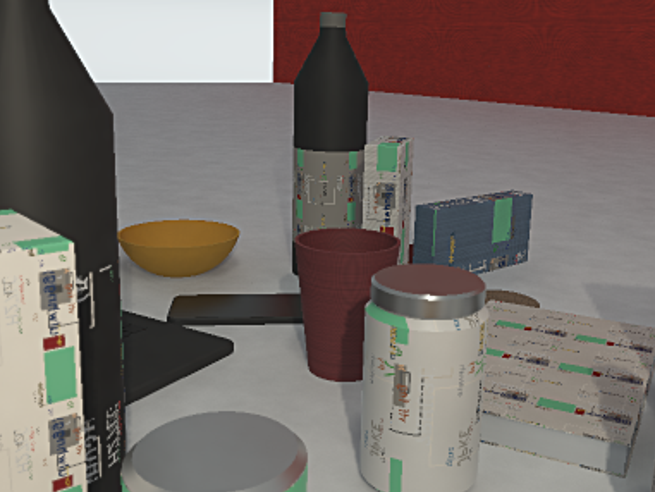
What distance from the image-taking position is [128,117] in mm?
2796

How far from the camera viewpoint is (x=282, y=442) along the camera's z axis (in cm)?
32.1

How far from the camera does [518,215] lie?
0.979m

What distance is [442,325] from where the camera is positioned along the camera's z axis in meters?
0.437

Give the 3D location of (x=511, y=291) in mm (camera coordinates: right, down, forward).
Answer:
(214, 53, 872)

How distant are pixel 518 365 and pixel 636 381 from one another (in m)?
0.093

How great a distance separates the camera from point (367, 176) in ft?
2.482

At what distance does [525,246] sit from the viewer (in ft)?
3.292

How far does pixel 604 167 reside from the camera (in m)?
1.901

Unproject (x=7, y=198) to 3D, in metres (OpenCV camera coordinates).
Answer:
(-0.149, -0.022, 0.366)

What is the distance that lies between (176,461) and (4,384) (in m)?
0.070

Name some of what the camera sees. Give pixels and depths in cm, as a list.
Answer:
- box (473, 231): 92.6 cm
- cup (339, 295): 61.1 cm
- bottle (329, 135): 86.9 cm

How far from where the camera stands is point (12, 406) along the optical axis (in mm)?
289
